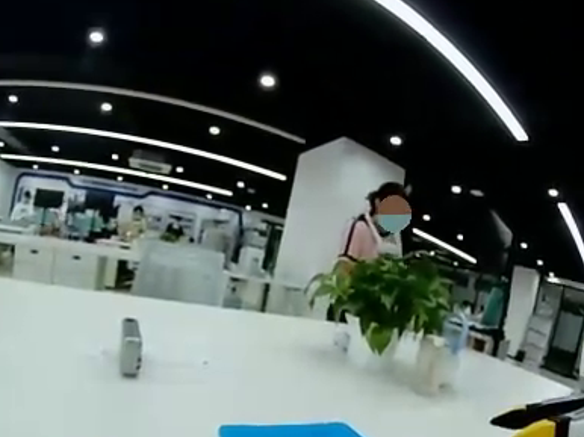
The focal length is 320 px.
Who's farther from the camera here, the potted plant located at 385,303 or pixel 165,351? Tell me briefly.
Answer: Looks like the potted plant located at 385,303.
Is it pixel 427,285 or pixel 218,112 that's farther from the camera? Answer in a sentence.
Answer: Pixel 218,112 is further away.
Give me the direct distance from the potted plant located at 385,303 to pixel 218,112. Use millimetres. Tell me briefly.
Answer: Approximately 3540 millimeters.
